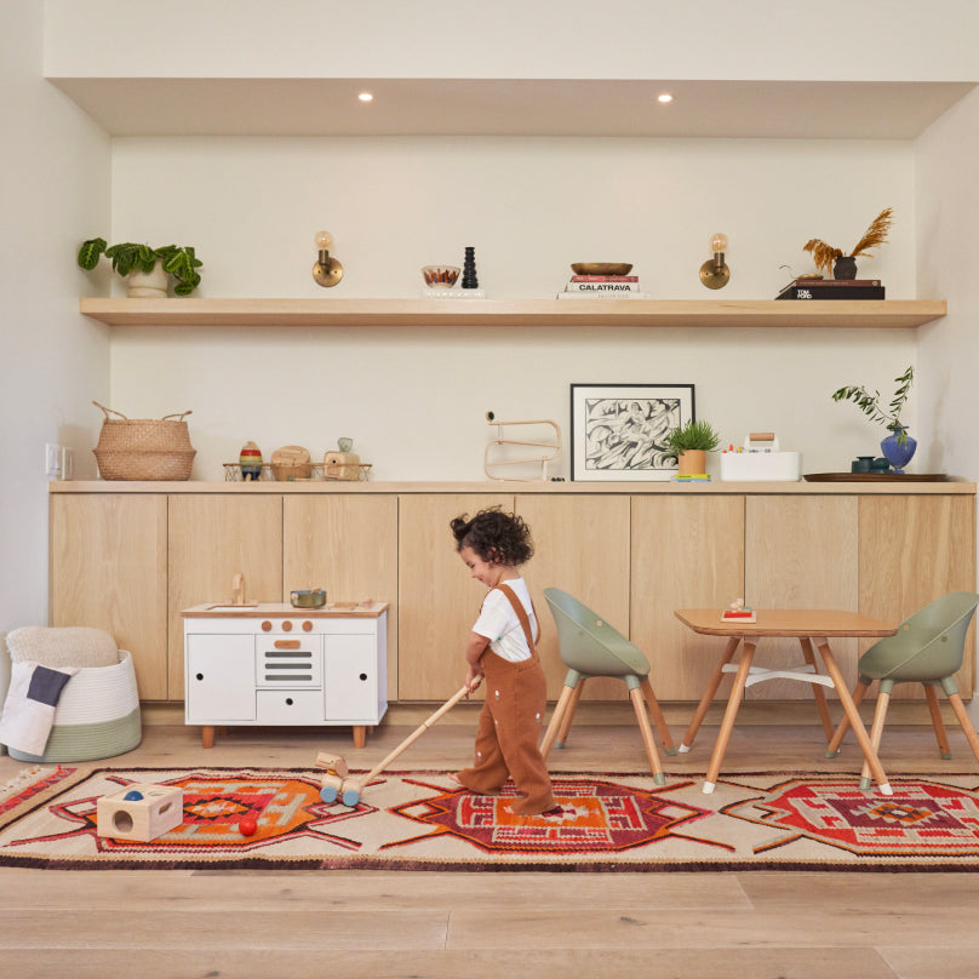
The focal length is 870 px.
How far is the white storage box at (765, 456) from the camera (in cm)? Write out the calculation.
Edge pixels: (720, 458), (801, 458)
Actual span ≈ 36.3 cm
Span in the image = 801 − 720 = 81 px
Distance = focal length × actual span ÷ span in the image = 870 × 36.3 ÷ 81 = 389.9 cm
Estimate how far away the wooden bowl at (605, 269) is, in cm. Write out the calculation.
Edge pixels: (571, 269), (631, 269)
Actual span ≈ 27.9 cm
Span in the image = 631 − 571 = 60 px
Distance = focal length × actual span ÷ span in the image = 870 × 27.9 ÷ 60 = 404.6 cm
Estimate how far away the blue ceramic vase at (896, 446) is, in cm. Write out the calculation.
Edge pixels: (915, 439), (891, 469)
Actual span ≈ 17.8 cm
Span in the image = √((915 − 891)² + (469 − 439)²) = 38 px
Distance = focal length × actual span ÷ span in the image = 870 × 17.8 ÷ 38 = 407.5 cm
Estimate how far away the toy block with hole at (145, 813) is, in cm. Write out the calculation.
Edge pixels: (96, 813), (182, 813)
Actual span ≈ 24.9 cm
Span in the image = 182 − 96 = 86 px
Distance = focal length × actual span ÷ span in the image = 870 × 24.9 ÷ 86 = 251.9 cm
